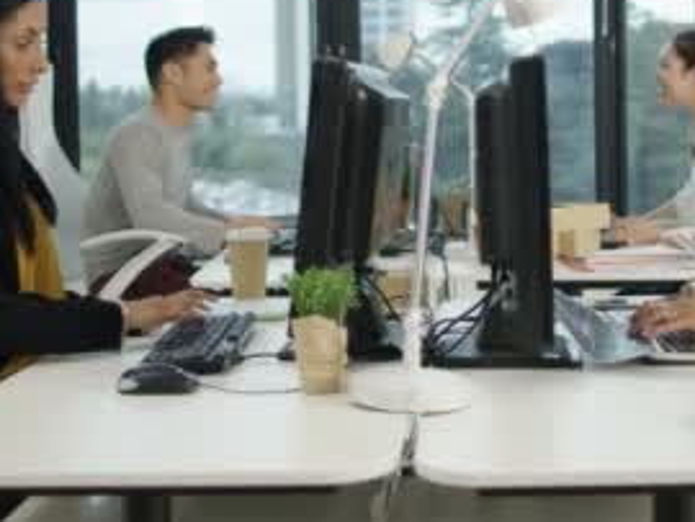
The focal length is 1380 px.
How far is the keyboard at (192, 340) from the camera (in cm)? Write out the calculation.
Edge pixels: (149, 349), (251, 340)
Physical size ≈ 15.5 cm
Size in pixels = sqrt((251 - 149)^2 + (349 - 340)^2) = 102 px
Depth = focal length * physical size / size in pixels = 1380 * 15.5 / 102 = 209.7 cm
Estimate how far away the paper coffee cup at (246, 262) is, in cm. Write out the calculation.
Edge pixels: (248, 225), (248, 300)
Physical size ≈ 15.1 cm
Size in pixels = 300 - 225 = 75 px
Depth = focal length * physical size / size in pixels = 1380 * 15.1 / 75 = 277.8 cm
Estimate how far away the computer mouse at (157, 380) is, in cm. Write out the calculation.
Edge pixels: (116, 383), (198, 381)
Physical size ≈ 10.7 cm
Size in pixels = sqrt((198 - 116)^2 + (383 - 381)^2) = 82 px
Depth = focal length * physical size / size in pixels = 1380 * 10.7 / 82 = 180.1 cm
